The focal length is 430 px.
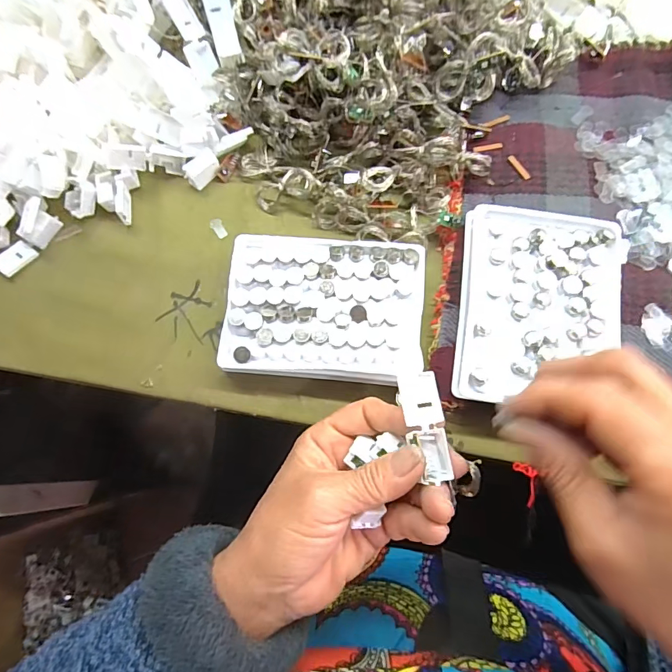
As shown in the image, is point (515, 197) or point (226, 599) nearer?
point (226, 599)

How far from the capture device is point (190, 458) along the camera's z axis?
103.7cm

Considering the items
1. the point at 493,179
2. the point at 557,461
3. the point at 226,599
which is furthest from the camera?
the point at 493,179

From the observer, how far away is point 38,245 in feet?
1.045

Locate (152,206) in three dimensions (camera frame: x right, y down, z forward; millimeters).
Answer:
(-142, -101, 333)

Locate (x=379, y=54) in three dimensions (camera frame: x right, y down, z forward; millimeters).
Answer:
(28, -184, 281)

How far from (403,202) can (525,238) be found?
0.305 feet

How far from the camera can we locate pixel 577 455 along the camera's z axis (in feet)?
0.581

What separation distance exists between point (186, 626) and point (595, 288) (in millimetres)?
294

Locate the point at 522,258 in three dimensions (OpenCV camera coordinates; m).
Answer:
(0.120, -0.050, 0.277)

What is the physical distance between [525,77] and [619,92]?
0.079 metres

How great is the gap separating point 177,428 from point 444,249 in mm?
894

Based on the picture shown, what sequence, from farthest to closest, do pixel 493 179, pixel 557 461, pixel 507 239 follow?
pixel 493 179, pixel 507 239, pixel 557 461

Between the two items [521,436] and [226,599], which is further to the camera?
[226,599]

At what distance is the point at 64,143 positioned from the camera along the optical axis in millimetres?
307

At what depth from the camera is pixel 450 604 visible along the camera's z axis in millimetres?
307

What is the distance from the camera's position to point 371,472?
0.699 ft

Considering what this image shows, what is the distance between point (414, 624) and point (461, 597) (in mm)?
41

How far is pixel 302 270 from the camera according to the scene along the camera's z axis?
28.7cm

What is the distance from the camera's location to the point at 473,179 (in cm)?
31.3

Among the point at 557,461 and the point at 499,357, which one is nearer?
the point at 557,461

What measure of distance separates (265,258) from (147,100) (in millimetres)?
146

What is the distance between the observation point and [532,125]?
1.060 feet
